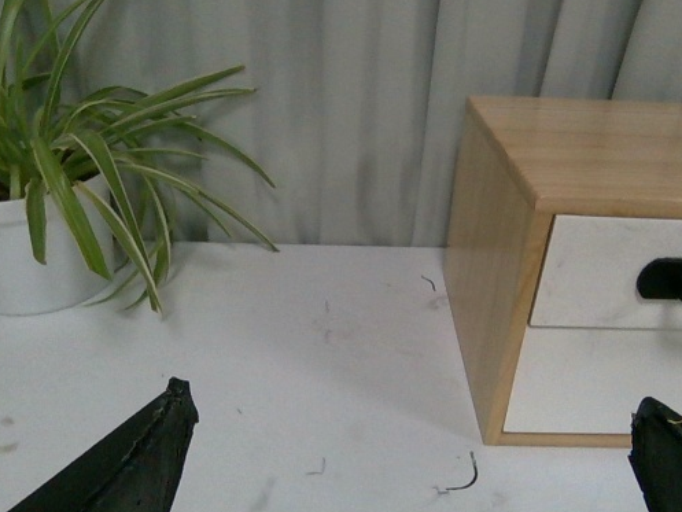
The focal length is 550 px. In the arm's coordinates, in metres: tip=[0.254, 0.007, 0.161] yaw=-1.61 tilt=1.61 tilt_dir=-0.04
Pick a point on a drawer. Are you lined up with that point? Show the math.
Drawer: pixel (596, 269)
Spot straight below the gripper: below the picture
Gap right in the picture: about 0.144 m
Gap up in the picture: about 0.219 m
Picture right, in the arm's axes = (cos(yaw), sin(yaw)) = (cos(-1.61), sin(-1.61)) = (-0.039, -0.999)
Picture up, in the arm's axes = (-sin(yaw), cos(yaw)) = (0.999, -0.039)
Move = gap right * picture right + gap up * picture up = 0.144 * (-0.039, -0.999) + 0.219 * (0.999, -0.039) = (0.213, -0.152) m
Target = tip + move = (0.254, 0.007) + (0.213, -0.152) = (0.467, -0.145) m
Length of the move = sqrt(0.213^2 + (-0.152)^2) = 0.262 m
Lined up (within 0.02 m)? 0.262 >= 0.02, so no
